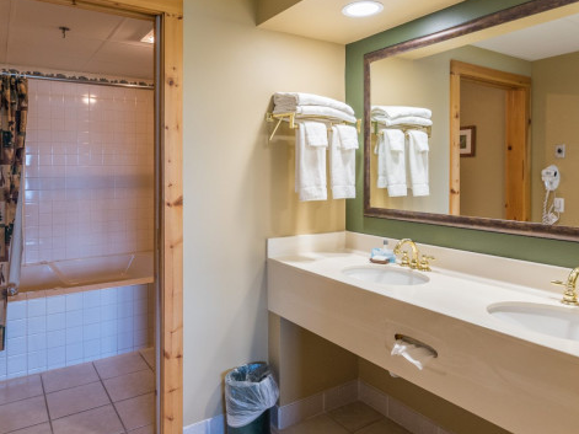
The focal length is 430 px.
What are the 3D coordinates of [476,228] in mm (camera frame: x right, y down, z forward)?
(804, 40, 1907)

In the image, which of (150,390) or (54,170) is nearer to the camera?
(150,390)

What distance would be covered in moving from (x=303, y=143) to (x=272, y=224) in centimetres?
47

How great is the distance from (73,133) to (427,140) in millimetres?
2989

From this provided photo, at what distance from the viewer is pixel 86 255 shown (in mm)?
3760

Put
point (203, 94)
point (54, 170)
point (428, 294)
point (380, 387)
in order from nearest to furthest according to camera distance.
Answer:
point (428, 294)
point (203, 94)
point (380, 387)
point (54, 170)

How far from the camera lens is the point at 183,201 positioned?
6.45 ft

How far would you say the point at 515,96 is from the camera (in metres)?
1.74

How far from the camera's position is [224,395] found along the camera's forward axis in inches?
86.1

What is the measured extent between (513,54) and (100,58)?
2873 millimetres

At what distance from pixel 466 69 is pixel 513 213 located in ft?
2.20

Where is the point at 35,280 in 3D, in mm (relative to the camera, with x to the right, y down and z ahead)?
(-2000, 492, 3276)

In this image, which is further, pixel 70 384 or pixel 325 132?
pixel 70 384

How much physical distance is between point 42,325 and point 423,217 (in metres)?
2.47

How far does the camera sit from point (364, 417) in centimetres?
245

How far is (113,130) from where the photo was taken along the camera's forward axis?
3789 millimetres

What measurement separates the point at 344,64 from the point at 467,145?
0.91 m

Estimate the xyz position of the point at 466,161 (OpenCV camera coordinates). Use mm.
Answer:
(793, -257, 1959)

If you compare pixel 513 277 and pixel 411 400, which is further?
pixel 411 400

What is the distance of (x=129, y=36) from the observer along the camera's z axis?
268 centimetres

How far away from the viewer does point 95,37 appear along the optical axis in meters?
2.69

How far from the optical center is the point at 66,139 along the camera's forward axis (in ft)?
11.7

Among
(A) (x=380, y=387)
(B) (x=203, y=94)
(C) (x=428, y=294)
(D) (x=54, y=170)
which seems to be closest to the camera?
(C) (x=428, y=294)
